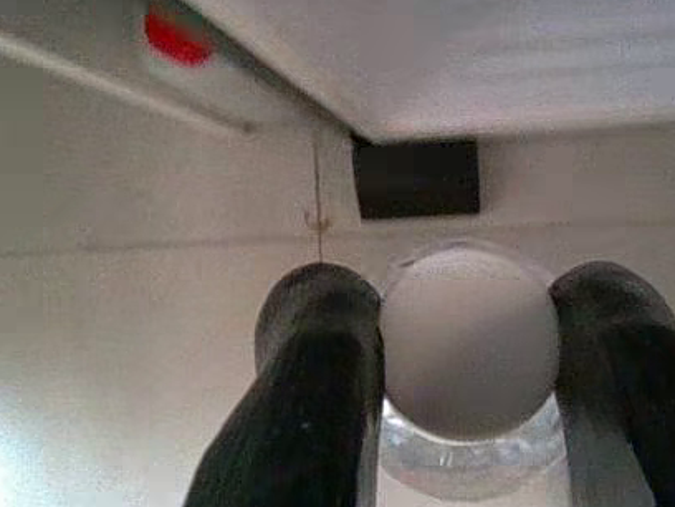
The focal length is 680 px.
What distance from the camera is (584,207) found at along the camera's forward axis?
0.596m

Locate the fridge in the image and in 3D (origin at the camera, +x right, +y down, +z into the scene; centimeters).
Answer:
(579, 40), at (19.2, -17.0, 51.7)

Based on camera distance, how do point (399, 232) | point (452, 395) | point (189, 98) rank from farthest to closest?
point (399, 232) > point (189, 98) > point (452, 395)

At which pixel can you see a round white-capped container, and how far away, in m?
(467,342), 0.089 m

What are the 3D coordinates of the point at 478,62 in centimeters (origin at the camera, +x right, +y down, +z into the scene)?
(11.5, -15.5, 53.7)

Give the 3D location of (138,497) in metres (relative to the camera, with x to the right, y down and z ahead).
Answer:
(-0.205, 0.253, 0.729)

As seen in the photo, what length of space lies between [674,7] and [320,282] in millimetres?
518

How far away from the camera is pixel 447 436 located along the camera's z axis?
0.286 feet

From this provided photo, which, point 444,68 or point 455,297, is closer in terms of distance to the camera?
point 455,297

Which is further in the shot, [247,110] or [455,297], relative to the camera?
[247,110]

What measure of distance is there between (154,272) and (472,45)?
0.394 m

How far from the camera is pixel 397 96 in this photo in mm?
531

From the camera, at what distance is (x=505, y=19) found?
1.744 ft

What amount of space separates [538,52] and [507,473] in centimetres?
48.9

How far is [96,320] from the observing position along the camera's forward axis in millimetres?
740

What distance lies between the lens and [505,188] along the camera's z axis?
2.009ft

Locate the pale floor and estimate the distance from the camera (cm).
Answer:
(81,355), 74.6 cm

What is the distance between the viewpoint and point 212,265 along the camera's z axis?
70.2 cm

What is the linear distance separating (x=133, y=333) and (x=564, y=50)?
0.506 metres

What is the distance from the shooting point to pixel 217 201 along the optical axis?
0.699m
